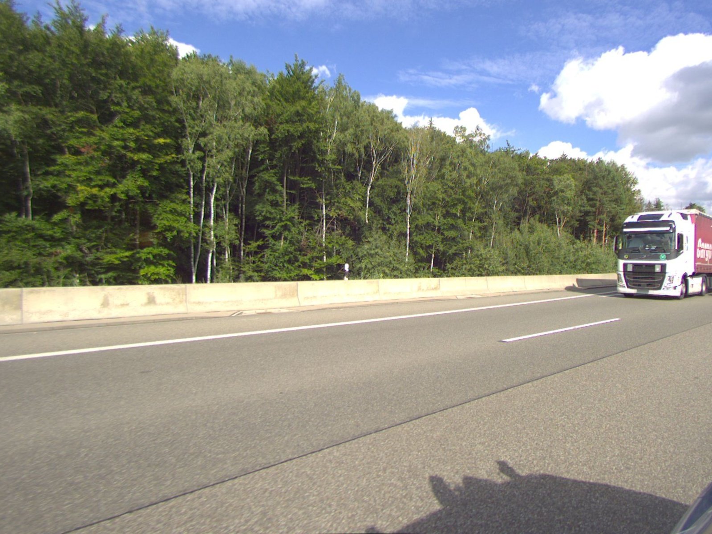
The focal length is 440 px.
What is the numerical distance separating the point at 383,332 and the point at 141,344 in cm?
466

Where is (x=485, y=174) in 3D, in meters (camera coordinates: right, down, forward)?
(15.47, -10.64, 51.90)

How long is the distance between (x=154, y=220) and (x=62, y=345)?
80.1ft

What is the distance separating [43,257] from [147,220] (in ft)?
29.7

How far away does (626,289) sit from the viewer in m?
20.0

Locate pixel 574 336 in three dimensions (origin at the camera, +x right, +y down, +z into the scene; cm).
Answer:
(449, 137, 893)

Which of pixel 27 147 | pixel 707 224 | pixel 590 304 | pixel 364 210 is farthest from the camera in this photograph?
pixel 364 210

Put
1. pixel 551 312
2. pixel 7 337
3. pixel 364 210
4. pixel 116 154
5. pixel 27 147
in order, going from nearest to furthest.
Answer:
pixel 7 337 < pixel 551 312 < pixel 27 147 < pixel 116 154 < pixel 364 210

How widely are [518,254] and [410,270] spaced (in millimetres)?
22702

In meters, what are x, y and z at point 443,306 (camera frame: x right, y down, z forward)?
(2.98, 1.29, 14.80)

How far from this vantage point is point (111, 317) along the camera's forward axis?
10.8 m

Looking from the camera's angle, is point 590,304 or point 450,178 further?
point 450,178

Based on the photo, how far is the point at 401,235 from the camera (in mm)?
46492

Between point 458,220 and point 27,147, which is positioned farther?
point 458,220

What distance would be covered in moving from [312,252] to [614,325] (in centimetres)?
3067

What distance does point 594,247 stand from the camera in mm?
68987

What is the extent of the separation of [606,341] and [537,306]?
22.8ft

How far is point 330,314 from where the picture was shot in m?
12.6

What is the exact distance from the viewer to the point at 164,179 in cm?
3061

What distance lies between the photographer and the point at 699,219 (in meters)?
20.1

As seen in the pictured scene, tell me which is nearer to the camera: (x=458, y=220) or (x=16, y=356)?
(x=16, y=356)

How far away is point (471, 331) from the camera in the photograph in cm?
959

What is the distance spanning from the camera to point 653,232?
20.6 metres
